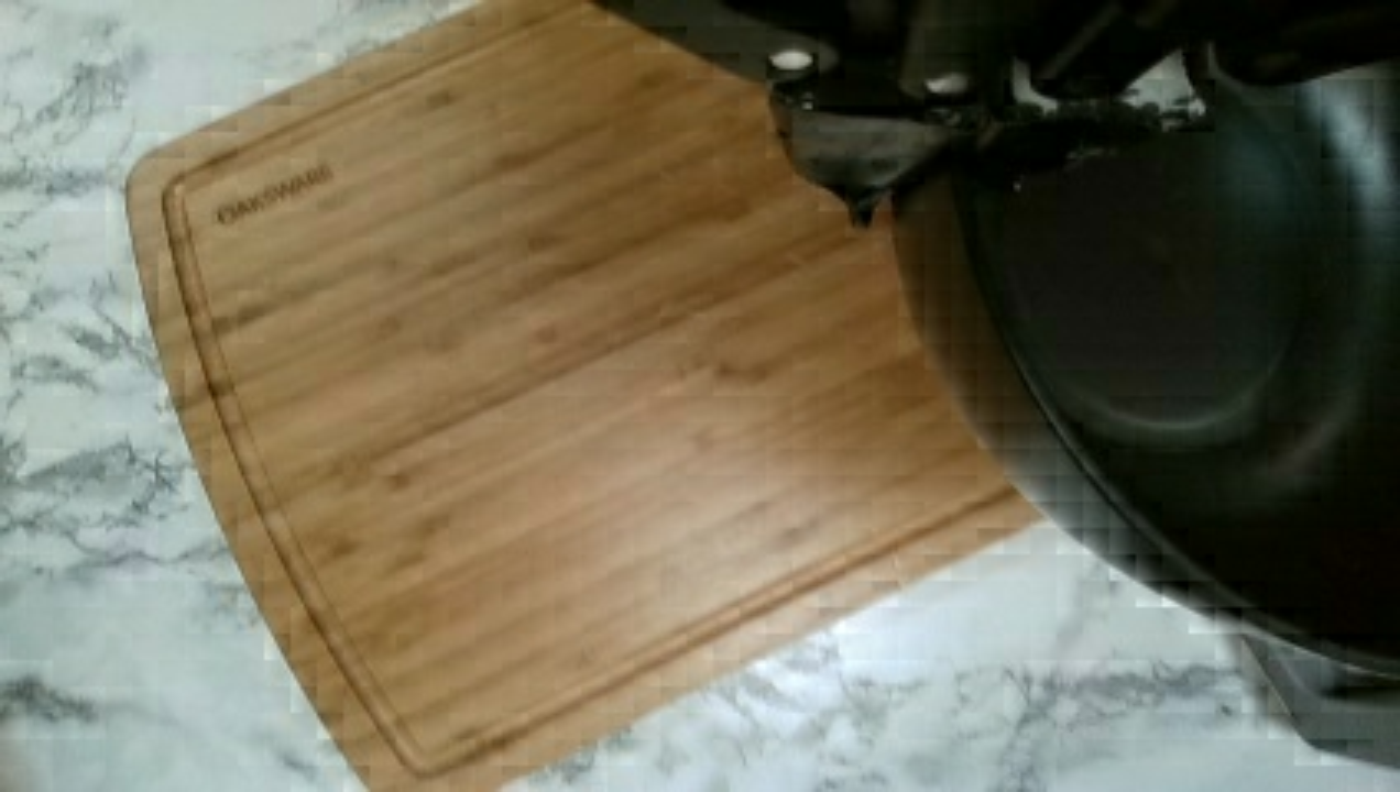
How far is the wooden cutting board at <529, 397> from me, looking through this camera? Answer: ~41.1 centimeters
